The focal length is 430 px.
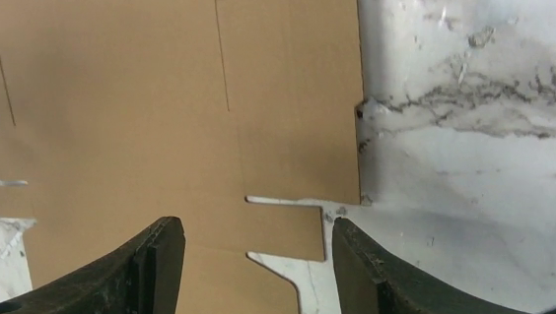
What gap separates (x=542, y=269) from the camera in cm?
14.5

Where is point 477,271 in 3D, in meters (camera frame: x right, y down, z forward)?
(0.073, 0.042, 0.156)

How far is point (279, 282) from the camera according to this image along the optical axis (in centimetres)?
20.5

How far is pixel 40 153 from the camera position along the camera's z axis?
0.293 metres

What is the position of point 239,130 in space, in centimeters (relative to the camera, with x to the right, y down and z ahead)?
(-1.8, -1.2, 20.1)

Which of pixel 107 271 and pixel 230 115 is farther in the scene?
pixel 230 115

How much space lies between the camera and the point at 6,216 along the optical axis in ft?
1.108

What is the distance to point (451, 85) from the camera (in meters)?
0.149

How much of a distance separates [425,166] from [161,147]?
0.450ft

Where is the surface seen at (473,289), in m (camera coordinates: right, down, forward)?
(0.073, 0.050, 0.158)

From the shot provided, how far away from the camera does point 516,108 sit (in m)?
0.141

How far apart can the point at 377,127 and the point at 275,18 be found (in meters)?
0.062

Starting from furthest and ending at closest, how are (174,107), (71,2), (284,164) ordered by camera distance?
(71,2) → (174,107) → (284,164)

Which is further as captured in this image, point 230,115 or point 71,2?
point 71,2

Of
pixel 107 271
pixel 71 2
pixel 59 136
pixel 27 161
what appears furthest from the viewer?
pixel 27 161

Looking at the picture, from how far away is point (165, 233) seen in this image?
0.122m

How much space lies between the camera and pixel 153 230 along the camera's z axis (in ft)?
0.410

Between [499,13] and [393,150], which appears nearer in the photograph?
[499,13]

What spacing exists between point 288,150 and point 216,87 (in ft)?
0.155

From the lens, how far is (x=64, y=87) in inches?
10.43

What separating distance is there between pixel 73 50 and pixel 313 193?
17.2 centimetres

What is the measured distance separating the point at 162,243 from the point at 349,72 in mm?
97
